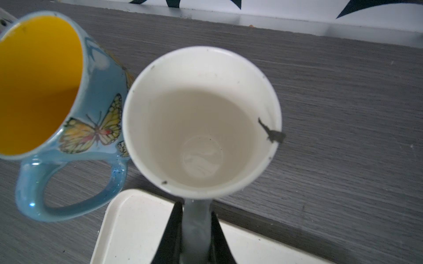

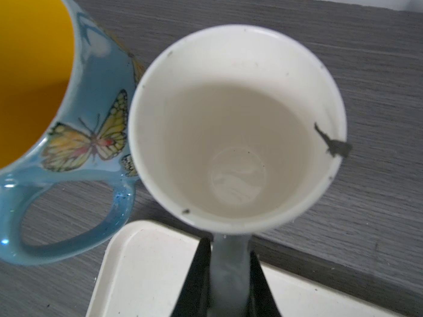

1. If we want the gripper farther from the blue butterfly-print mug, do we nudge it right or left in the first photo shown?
right
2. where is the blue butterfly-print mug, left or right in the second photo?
left
